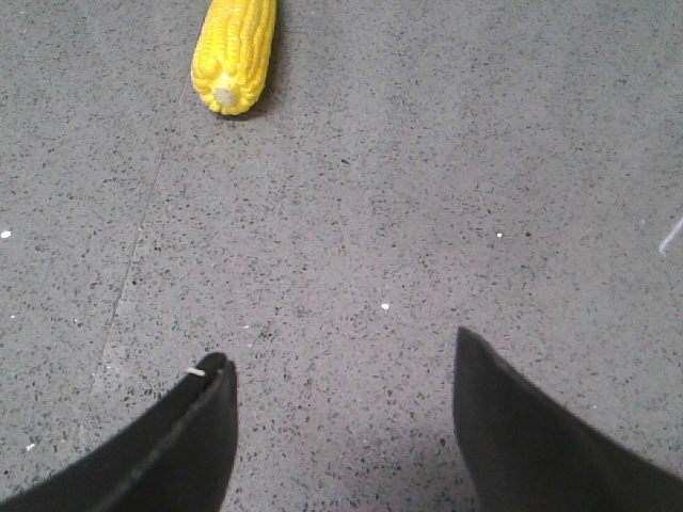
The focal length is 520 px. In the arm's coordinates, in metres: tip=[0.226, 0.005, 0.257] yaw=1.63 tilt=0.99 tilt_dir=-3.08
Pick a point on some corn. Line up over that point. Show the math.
Corn: at (231, 58)
Spot straight below the gripper: (358, 510)
Gap right in the picture: about -0.074 m
Gap up in the picture: about 0.260 m
Picture right, in the arm's axes = (cos(yaw), sin(yaw)) = (cos(1.63), sin(1.63)) = (-0.059, 0.998)
Picture up, in the arm's axes = (-sin(yaw), cos(yaw)) = (-0.998, -0.059)
Move = gap right * picture right + gap up * picture up = -0.074 * (-0.059, 0.998) + 0.260 * (-0.998, -0.059) = (-0.255, -0.089) m
Target = tip + move = (0.226, 0.005) + (-0.255, -0.089) = (-0.029, -0.084) m
Distance to move = sqrt((-0.255)^2 + (-0.089)^2) = 0.270 m
Lined up before moving (within 0.02 m)? 0.270 >= 0.02, so no
